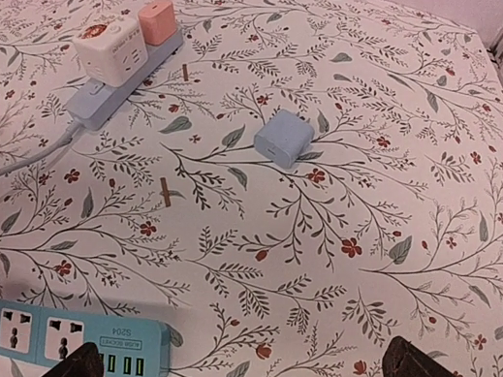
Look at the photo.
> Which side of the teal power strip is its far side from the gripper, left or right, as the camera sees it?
left
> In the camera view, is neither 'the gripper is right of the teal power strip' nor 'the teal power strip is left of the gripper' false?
yes
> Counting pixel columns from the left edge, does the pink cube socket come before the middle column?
yes
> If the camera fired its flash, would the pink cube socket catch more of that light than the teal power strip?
no
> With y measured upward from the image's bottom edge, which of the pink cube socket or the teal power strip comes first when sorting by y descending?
the pink cube socket
